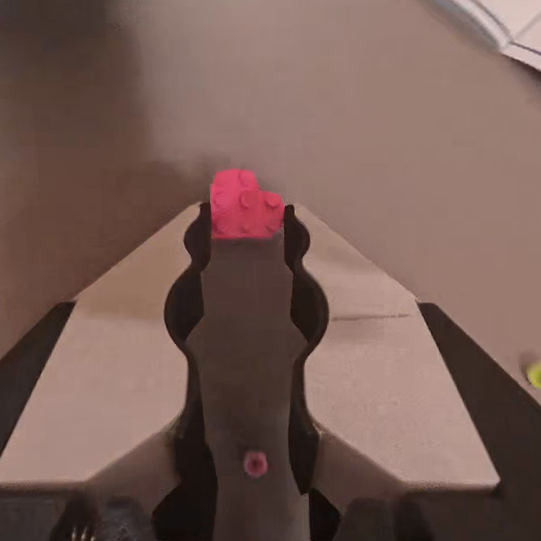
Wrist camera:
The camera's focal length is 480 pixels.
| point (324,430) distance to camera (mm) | 72 |
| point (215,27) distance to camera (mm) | 184 |
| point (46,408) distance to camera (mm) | 73 |
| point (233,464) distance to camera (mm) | 155 |
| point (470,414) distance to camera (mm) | 75 |
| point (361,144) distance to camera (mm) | 174 |
